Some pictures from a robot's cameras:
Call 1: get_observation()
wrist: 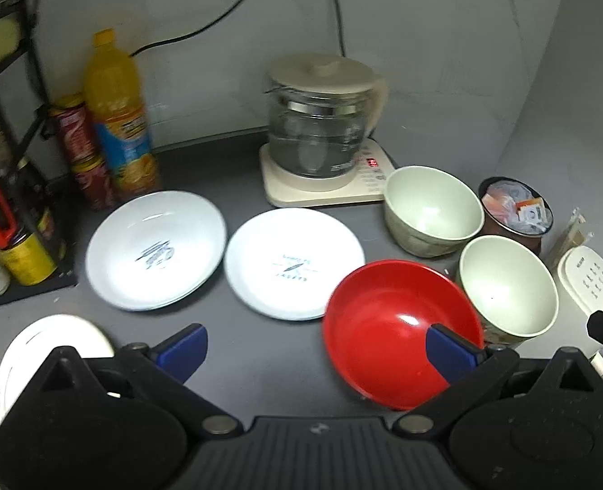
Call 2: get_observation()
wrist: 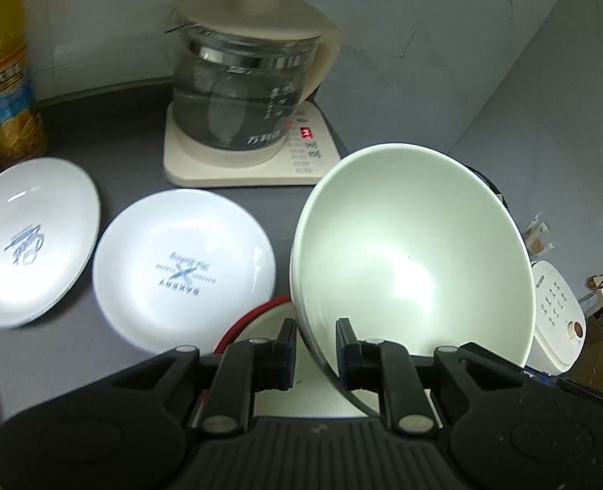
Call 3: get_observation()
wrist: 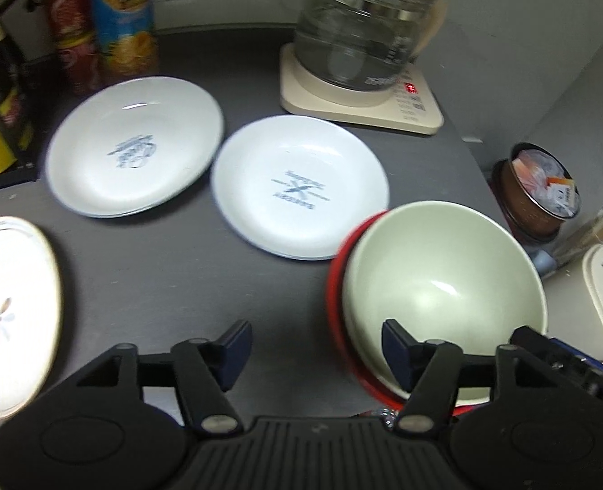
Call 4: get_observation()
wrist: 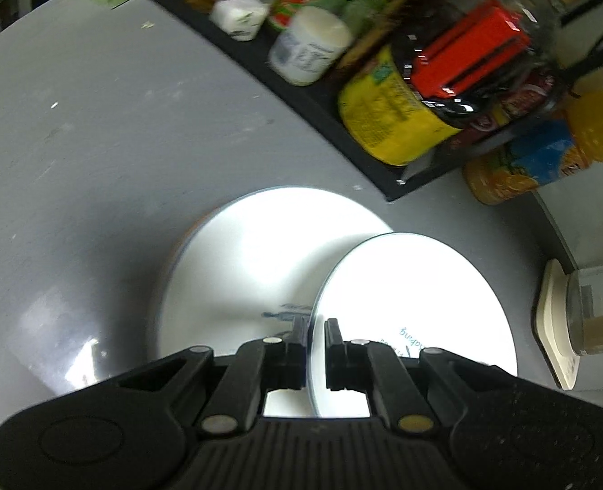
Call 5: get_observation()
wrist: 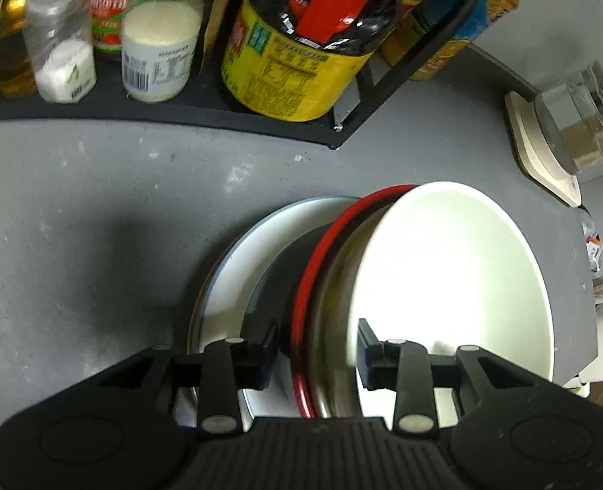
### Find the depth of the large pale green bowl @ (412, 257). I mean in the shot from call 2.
209 mm

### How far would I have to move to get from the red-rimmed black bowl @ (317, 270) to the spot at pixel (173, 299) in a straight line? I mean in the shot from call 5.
115 mm

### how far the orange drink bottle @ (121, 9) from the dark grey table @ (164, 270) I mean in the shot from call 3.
294 mm

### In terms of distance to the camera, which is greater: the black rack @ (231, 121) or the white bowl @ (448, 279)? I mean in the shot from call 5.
The black rack

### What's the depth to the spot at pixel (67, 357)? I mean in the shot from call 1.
76 mm

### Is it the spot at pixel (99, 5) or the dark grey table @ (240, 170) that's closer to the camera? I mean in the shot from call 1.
The spot at pixel (99, 5)

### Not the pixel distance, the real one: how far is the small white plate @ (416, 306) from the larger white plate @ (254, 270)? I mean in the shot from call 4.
100 mm

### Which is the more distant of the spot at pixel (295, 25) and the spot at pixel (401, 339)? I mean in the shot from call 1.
The spot at pixel (295, 25)

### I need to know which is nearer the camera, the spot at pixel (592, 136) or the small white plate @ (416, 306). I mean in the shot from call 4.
The small white plate @ (416, 306)

